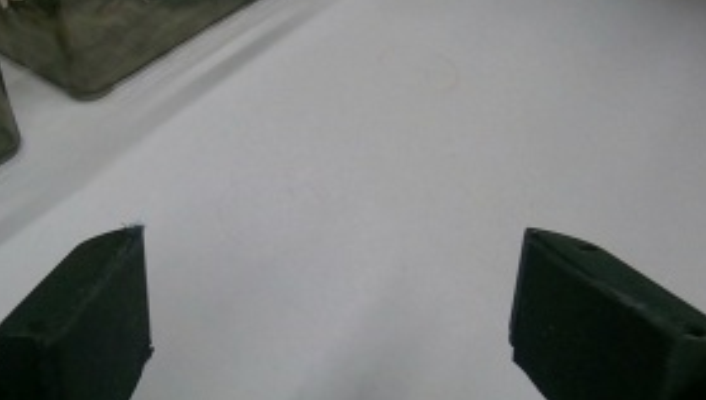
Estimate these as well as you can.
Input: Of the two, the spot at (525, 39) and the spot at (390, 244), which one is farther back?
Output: The spot at (525, 39)
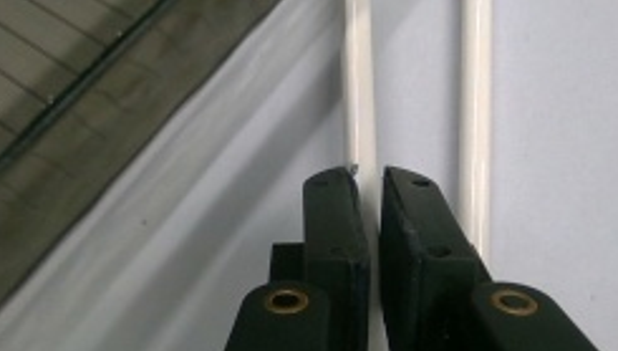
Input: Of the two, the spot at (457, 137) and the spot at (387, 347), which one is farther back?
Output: The spot at (457, 137)
